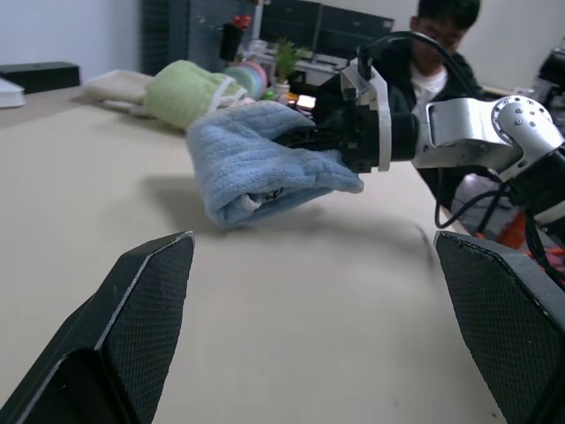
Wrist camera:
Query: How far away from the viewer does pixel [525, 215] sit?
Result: 13.0 inches
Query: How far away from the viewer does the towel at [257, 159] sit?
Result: 12.5 inches
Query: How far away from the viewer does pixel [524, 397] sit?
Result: 2.6 inches
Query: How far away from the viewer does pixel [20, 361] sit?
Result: 7.0 inches
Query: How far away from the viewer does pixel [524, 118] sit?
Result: 12.2 inches
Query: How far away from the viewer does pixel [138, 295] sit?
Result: 2.7 inches
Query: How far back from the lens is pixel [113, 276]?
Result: 2.8 inches
